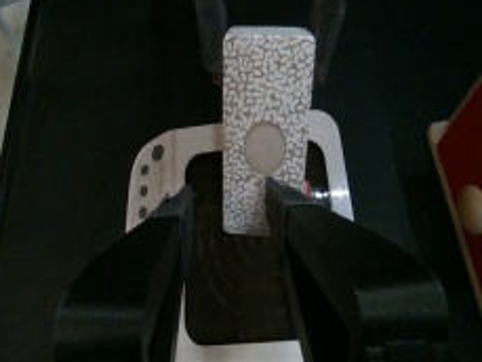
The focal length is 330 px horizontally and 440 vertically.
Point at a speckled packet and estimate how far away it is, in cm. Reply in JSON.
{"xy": [270, 102], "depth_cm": 14.4}
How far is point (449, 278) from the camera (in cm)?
23.6
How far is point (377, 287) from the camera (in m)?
0.073
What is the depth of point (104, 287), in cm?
7.7
